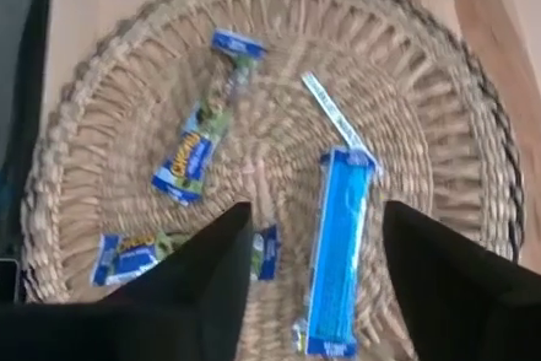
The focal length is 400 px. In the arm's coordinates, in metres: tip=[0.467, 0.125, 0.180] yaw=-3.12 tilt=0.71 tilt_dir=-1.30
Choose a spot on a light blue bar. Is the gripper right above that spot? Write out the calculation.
Light blue bar: pixel (337, 248)
Going straight down, the gripper lands at: (349, 254)
Gap right in the picture: about -0.007 m
Gap up in the picture: about 0.004 m
Picture right, in the arm's axes = (cos(yaw), sin(yaw)) = (cos(-3.12), sin(-3.12)) = (-1.000, -0.022)
Picture up, in the arm's axes = (-sin(yaw), cos(yaw)) = (0.022, -1.000)
Move = gap right * picture right + gap up * picture up = -0.007 * (-1.000, -0.022) + 0.004 * (0.022, -1.000) = (0.007, -0.004) m
Target = tip + move = (0.467, 0.125) + (0.007, -0.004) = (0.474, 0.121) m
Distance to move = sqrt(0.007^2 + (-0.004)^2) = 0.008 m
Lined up (within 0.02 m)? 0.008 < 0.02, so yes
